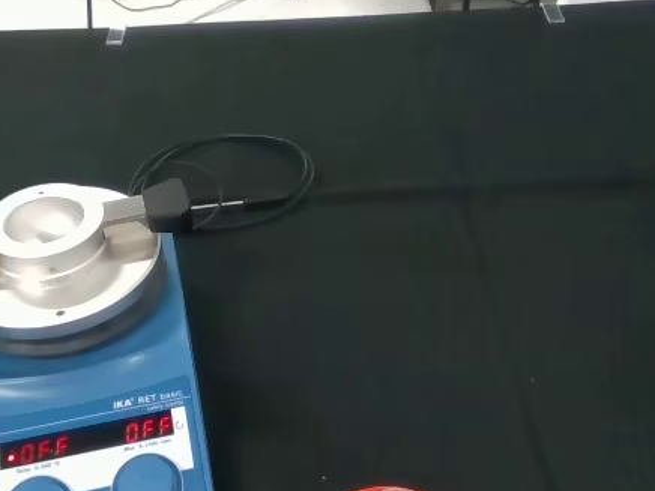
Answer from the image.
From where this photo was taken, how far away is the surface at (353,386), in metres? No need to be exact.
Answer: The depth is 0.64 m.
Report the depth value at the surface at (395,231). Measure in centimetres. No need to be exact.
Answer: 76 cm, roughly.
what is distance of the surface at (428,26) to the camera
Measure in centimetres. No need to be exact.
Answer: Estimated at 103 cm.
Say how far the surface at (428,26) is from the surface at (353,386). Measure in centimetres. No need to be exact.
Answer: The distance is about 53 cm.
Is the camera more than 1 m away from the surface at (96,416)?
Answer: No.
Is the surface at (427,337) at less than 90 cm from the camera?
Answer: Yes.
